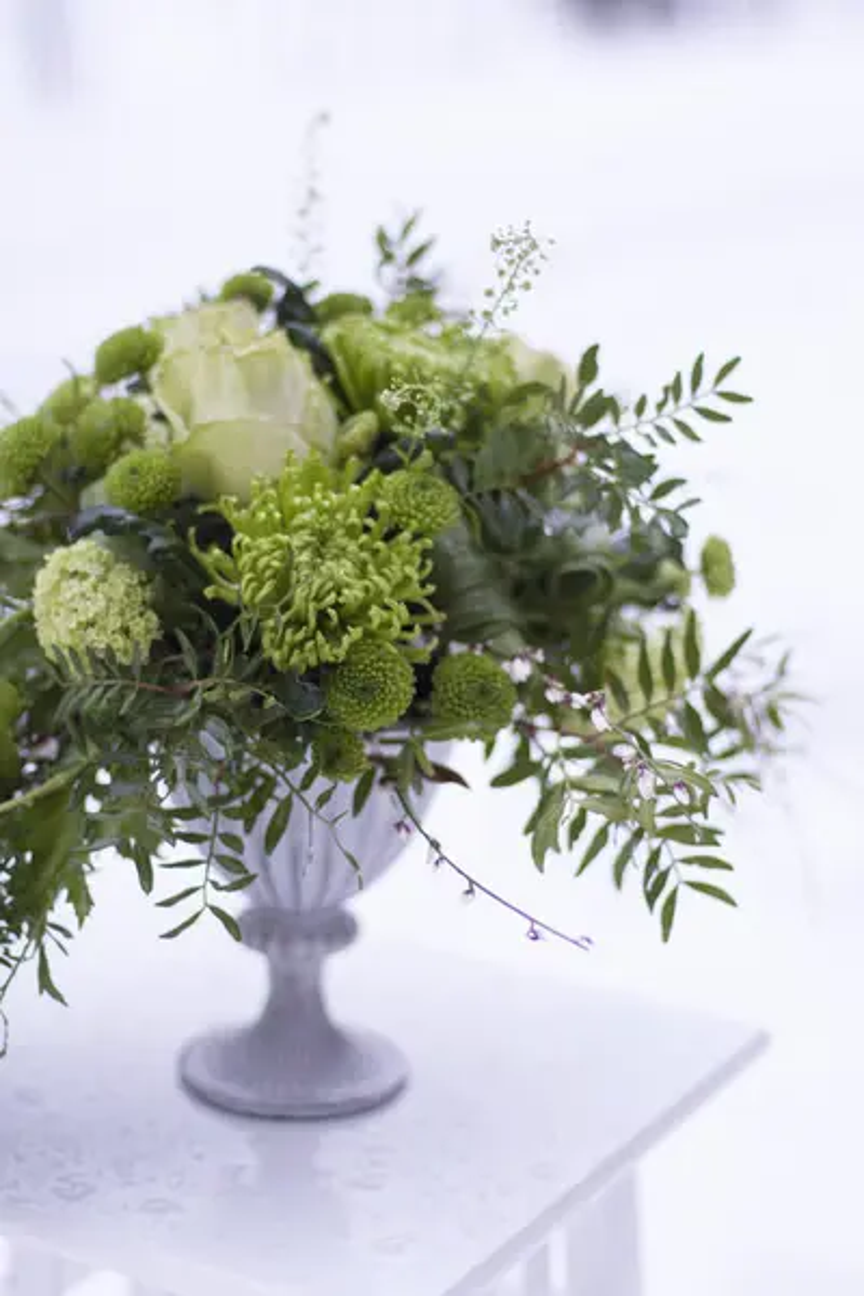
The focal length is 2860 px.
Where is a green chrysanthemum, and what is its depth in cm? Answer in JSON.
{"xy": [322, 567], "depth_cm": 105.4}
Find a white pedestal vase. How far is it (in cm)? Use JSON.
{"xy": [297, 960], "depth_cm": 126.4}
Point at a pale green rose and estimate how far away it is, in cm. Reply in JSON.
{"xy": [236, 398], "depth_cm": 112.7}
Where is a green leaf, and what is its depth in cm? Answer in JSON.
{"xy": [547, 824], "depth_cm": 105.7}
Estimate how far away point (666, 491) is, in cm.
113.5
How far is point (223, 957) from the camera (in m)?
1.461
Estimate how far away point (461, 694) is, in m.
1.107
